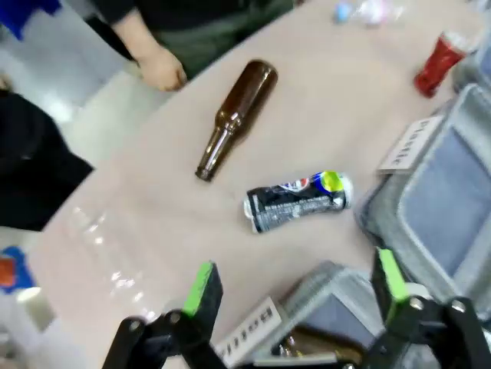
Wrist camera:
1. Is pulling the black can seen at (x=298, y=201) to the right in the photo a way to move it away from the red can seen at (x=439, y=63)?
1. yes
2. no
2. no
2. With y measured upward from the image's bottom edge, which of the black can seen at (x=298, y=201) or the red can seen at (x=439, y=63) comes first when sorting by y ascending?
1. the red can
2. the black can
2. the black can
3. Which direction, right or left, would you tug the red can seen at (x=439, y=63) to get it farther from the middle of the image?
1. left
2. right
2. right
